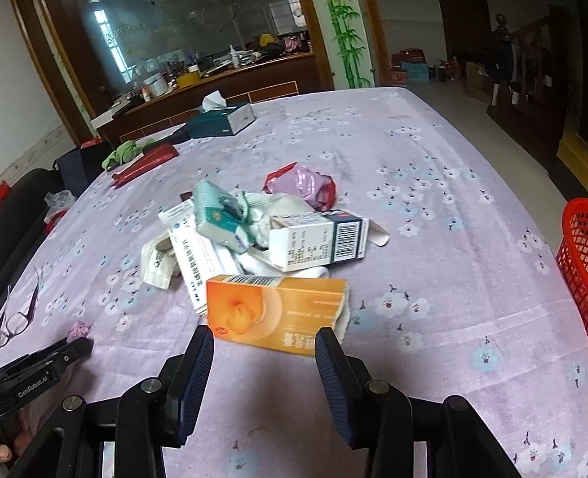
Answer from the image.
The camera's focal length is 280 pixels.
> Please tell me the depth of the orange box near (275,313) as seen from the camera. Answer in millimeters. Format: JSON
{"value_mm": 184}
> The paper ball near (78,330) to point (402,81), how far? Answer in millimeters. Format: JSON
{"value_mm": 4332}
> Note to self: check how much farther point (437,165) is from the camera than the paper ball near (78,330). Answer in millimeters. Format: JSON
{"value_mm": 97}
> Figure out the depth difference between point (38,158) and the closer point (145,407)
Answer in millimeters. Format: JSON
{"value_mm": 1071}
